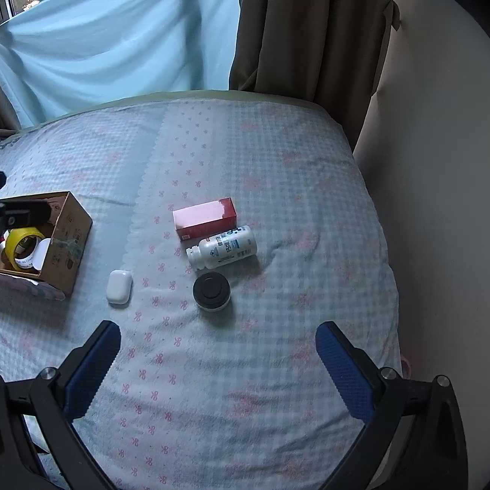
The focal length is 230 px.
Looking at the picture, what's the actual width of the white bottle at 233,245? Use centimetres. Approximately 4.4 cm.
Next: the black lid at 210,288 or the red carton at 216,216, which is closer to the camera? The closer one is the black lid.
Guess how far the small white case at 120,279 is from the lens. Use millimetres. The small white case at 120,279 sits about 359 mm away.
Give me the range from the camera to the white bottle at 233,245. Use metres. I'd estimate 0.338 m.
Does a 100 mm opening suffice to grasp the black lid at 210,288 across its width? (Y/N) Y
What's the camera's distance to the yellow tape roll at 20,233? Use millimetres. 319 mm.
